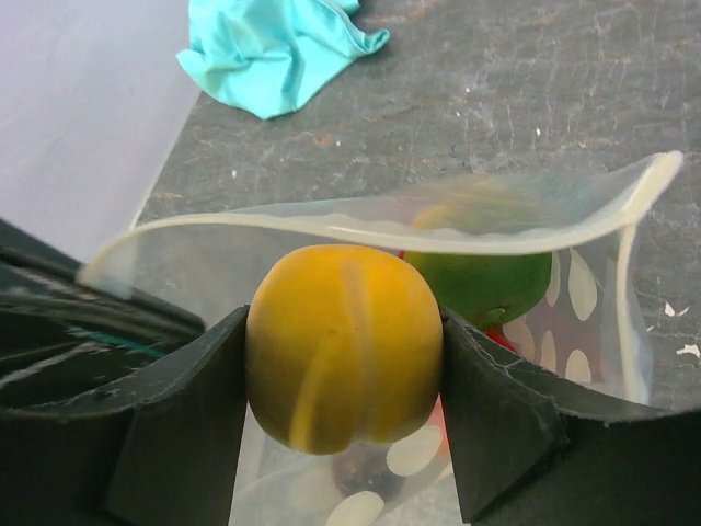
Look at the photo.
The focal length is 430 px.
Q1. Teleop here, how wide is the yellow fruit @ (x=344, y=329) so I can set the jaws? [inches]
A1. Probably around 2.2 inches.

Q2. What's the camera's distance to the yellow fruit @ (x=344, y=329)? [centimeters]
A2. It's 10.9 centimeters away.

